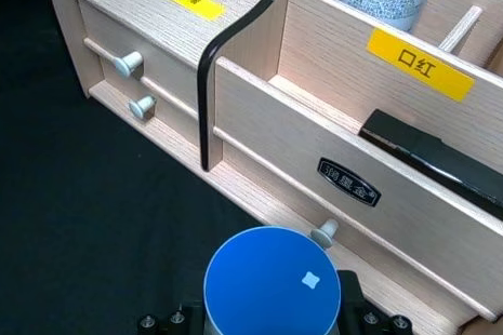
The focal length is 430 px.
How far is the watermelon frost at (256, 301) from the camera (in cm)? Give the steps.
Actual size ≈ 4.7 cm
Endpoints: (203, 300), (341, 303)
Size in the image = √((341 − 203)² + (303 − 300)²) = 138 px
Depth = focal length × actual size ÷ size in the image = 430 × 4.7 ÷ 138 = 14.6 cm
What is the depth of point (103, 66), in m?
0.284
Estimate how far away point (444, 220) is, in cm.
16.2
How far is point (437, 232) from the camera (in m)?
0.168
